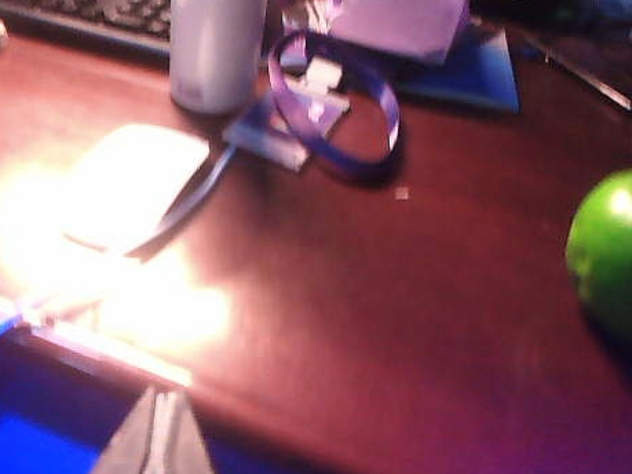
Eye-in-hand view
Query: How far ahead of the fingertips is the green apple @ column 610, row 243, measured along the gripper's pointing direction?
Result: 156 millimeters from the fingertips.
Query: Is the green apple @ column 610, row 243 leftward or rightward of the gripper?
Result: Easy: right.
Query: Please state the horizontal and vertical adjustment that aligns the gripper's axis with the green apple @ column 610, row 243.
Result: Shift 175 millimeters right and 89 millimeters down.
